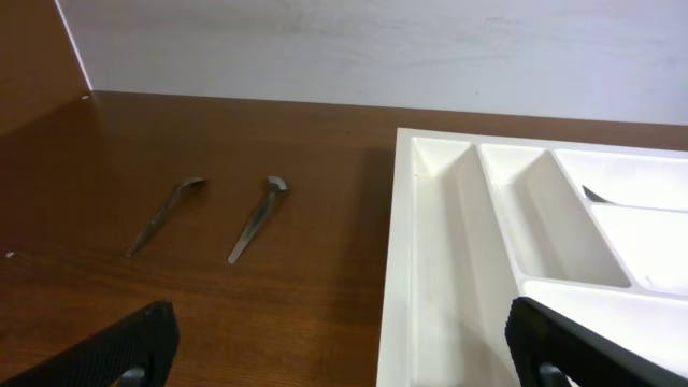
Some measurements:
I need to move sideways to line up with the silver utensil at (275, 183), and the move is 0.083 m to the left.
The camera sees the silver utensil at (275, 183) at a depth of 0.415 m.
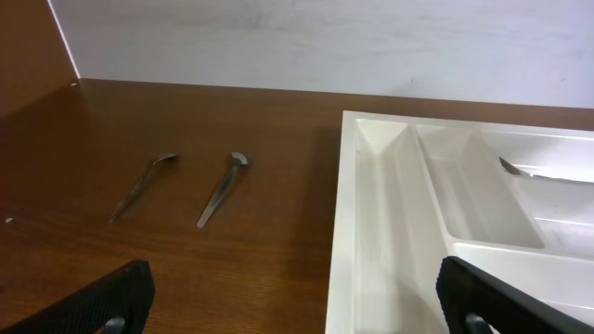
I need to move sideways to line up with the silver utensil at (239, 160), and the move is 0.080 m to the left.
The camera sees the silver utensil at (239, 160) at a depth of 0.412 m.
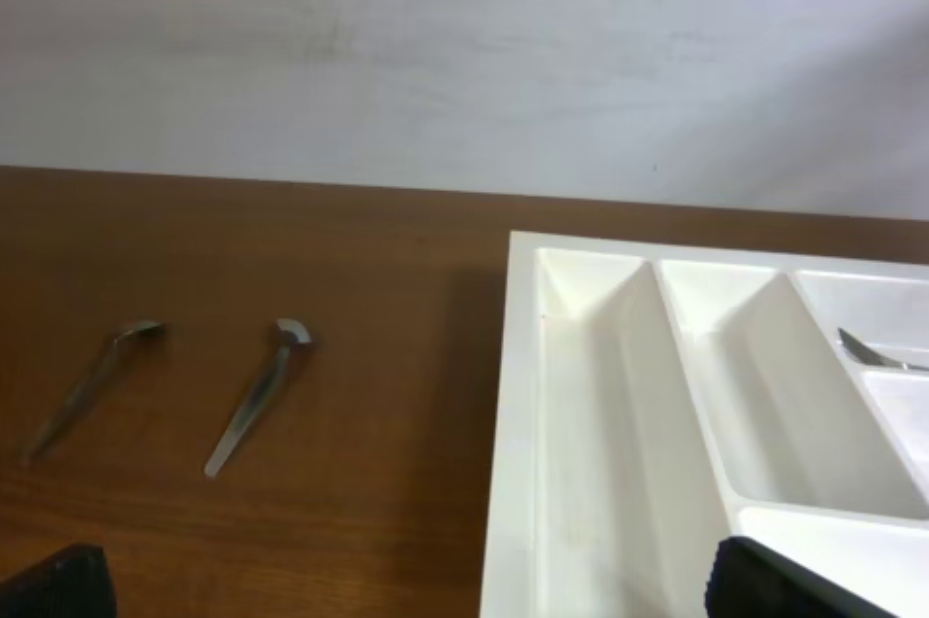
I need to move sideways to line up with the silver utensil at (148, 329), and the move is 0.178 m to the left.
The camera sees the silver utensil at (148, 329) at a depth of 0.418 m.
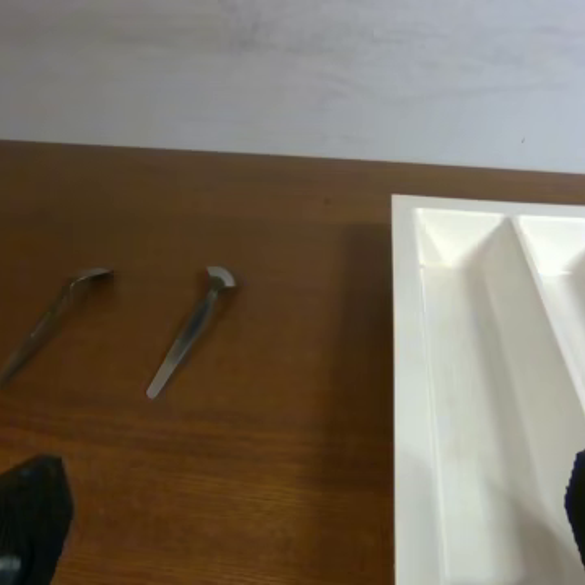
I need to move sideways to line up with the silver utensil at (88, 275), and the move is 0.186 m to the left.
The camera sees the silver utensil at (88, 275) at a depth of 0.415 m.
